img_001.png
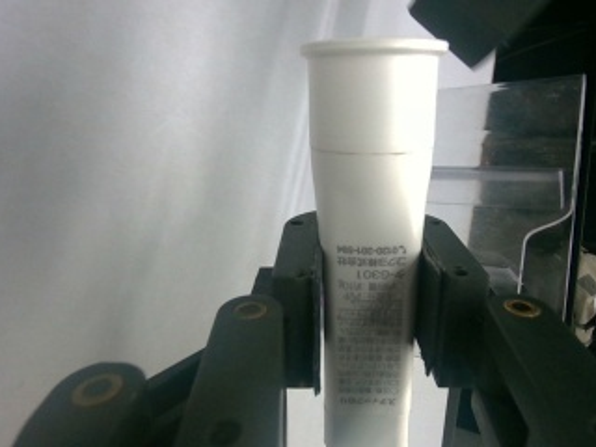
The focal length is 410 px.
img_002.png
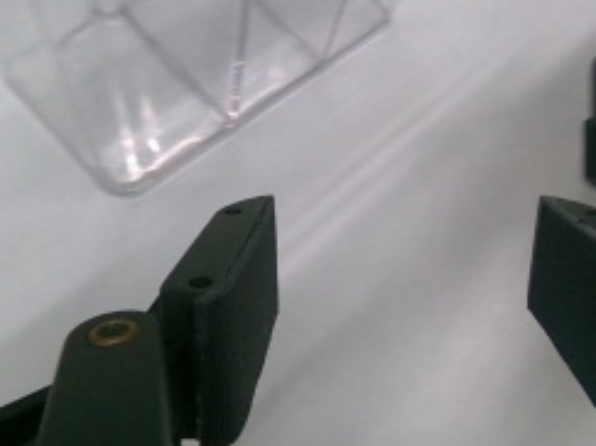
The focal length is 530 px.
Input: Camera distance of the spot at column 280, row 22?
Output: 0.162 m
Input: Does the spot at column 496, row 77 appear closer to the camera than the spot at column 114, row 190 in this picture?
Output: no
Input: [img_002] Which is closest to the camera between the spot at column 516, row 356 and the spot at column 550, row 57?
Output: the spot at column 516, row 356
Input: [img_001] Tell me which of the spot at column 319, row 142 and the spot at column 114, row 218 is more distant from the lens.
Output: the spot at column 114, row 218
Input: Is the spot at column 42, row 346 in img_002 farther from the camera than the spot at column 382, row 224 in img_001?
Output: yes
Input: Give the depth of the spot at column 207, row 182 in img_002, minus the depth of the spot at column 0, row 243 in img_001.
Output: 0.078 m
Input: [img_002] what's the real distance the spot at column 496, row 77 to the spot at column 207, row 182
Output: 0.123 m
